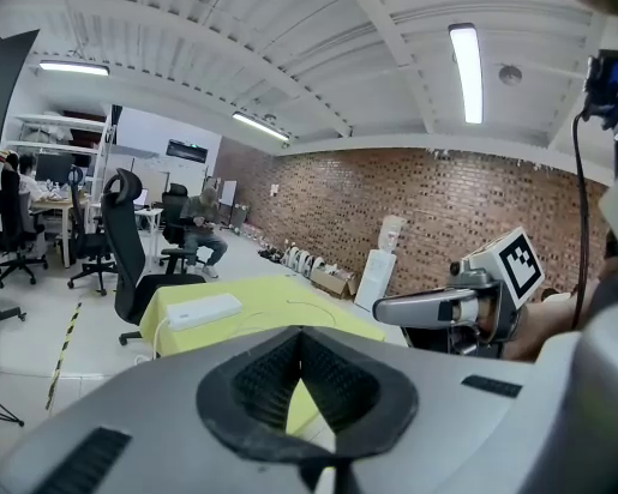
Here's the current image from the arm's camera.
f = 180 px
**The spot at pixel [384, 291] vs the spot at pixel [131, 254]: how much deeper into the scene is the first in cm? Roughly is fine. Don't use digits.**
One hundred eighty-two centimetres

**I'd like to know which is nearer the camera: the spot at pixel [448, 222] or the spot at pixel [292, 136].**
The spot at pixel [448, 222]

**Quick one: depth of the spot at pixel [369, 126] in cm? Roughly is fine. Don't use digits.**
Two hundred seventy-seven centimetres

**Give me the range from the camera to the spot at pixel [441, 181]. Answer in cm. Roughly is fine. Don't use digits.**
Two hundred seven centimetres

